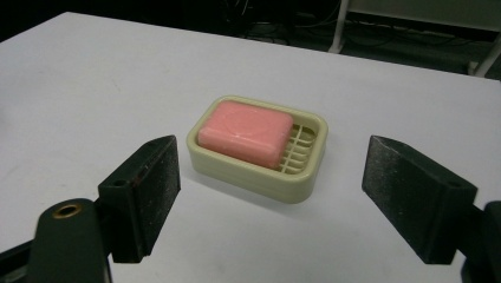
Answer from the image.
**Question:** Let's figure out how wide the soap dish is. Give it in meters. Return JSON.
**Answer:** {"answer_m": 0.122}

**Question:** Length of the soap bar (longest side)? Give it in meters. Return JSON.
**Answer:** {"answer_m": 0.077}

